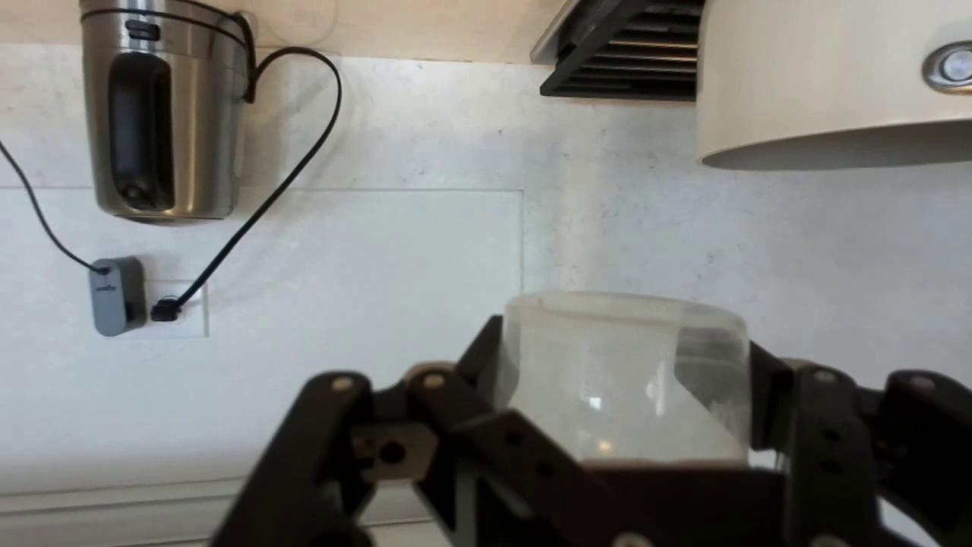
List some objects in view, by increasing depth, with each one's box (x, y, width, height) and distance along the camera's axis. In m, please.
stainless steel kettle: [80, 0, 173, 224], 0.482 m
black slatted rack: [541, 0, 164, 101], 0.499 m
gray power adapter: [89, 257, 58, 80], 0.595 m
white wall outlet: [115, 280, 93, 60], 0.671 m

